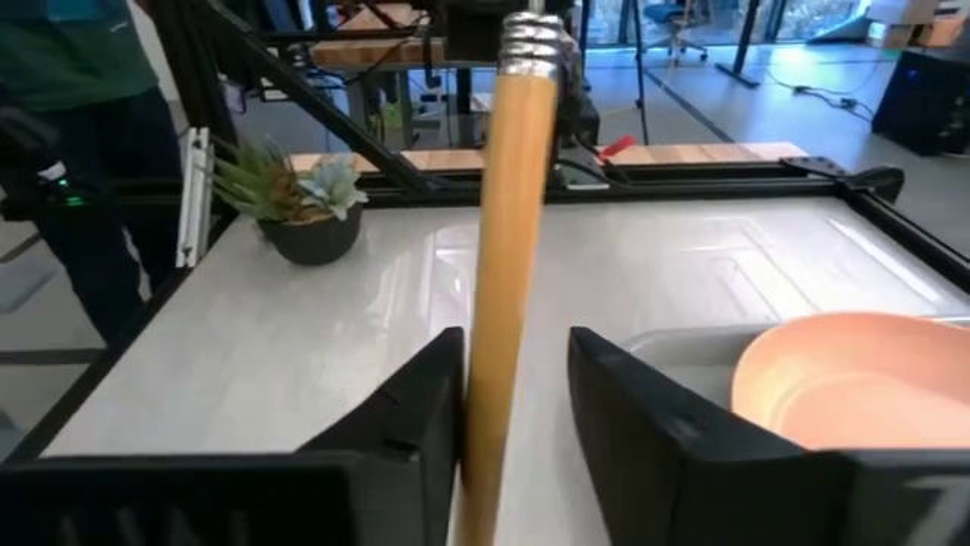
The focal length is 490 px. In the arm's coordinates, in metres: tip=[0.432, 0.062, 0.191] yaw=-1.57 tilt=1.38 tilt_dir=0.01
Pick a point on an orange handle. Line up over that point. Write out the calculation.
Orange handle: at (508, 260)
Where the gripper would land: (530, 354)
Gap right in the image: about -0.005 m
Gap up in the image: about -0.014 m (as if seen from straight overhead; perspective puts the point's pixel above the landing spot)
Image right, in the arm's axes = (cos(yaw), sin(yaw)) = (cos(-1.57), sin(-1.57)) = (0.001, -1.000)
Image up, in the arm's axes = (-sin(yaw), cos(yaw)) = (1.000, 0.001)
Move = gap right * image right + gap up * image up = -0.005 * (0.001, -1.000) + (-0.014) * (1.000, 0.001) = (-0.014, 0.005) m
New position = tip + move = (0.432, 0.062) + (-0.014, 0.005) = (0.418, 0.067) m
Length of the move = sqrt((-0.014)^2 + 0.005^2) = 0.015 m
Lined up before moving (within 0.02 m)? 0.015 < 0.02, so yes
